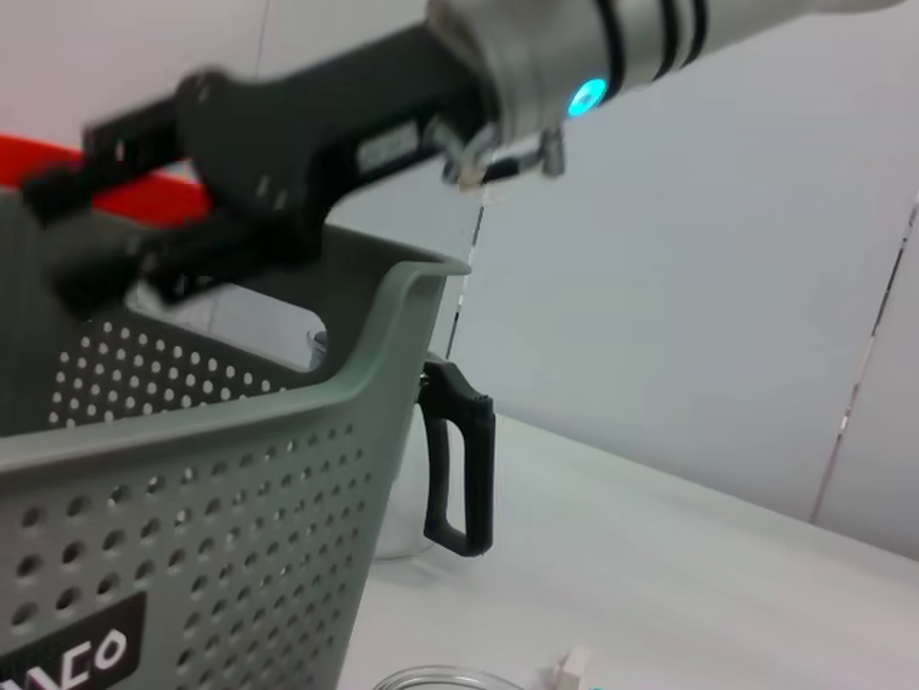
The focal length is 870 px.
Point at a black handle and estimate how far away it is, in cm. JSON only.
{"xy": [448, 398], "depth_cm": 48.4}
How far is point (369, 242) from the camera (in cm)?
34.5
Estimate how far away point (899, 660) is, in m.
0.537
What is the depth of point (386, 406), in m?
0.286
